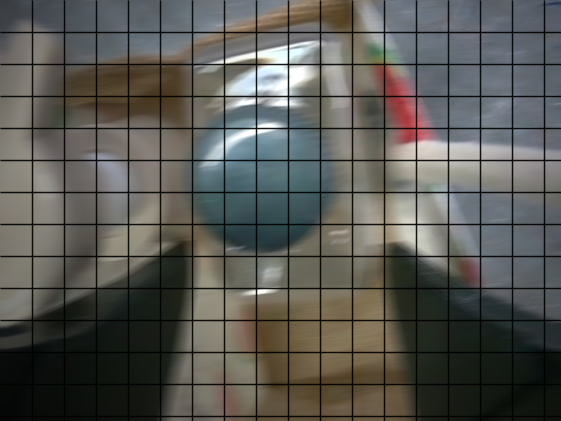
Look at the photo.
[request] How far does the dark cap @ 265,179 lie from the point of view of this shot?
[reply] Maybe 9.8 cm.
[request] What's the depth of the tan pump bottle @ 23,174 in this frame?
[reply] 7.8 cm.
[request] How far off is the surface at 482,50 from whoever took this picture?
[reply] The depth is 23.6 cm.
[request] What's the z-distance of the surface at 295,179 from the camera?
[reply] About 9.7 cm from the camera.
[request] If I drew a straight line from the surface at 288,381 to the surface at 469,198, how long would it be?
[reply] Best guess: 17.5 cm.
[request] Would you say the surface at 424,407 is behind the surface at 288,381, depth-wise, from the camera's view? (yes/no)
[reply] No
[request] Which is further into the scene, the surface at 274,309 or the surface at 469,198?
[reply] That would be the surface at 274,309.
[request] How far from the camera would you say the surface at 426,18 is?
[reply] Depth: 24.1 cm.
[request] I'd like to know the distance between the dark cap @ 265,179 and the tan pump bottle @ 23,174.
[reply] Roughly 4.8 cm.
